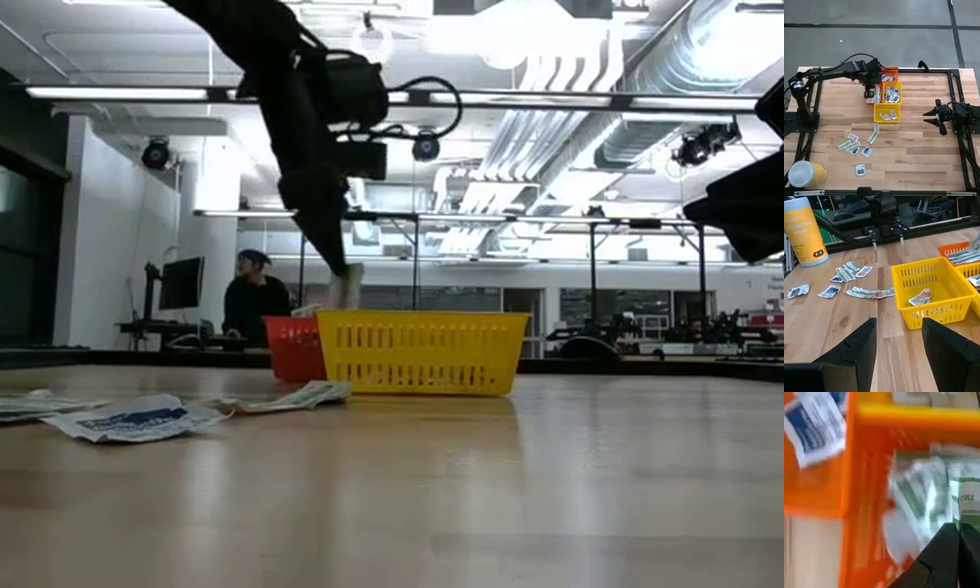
<question>So how far away from us is the spot at x=926, y=421 in this picture?</question>
<answer>6.4in</answer>
<question>Tell me how far into the scene the spot at x=968, y=414 sits, measured from the camera.</question>
<answer>6.0in</answer>
<question>Estimate how far the orange basket at x=868, y=508 lies from the spot at x=968, y=414 in the physical scene.</question>
<answer>3.4in</answer>
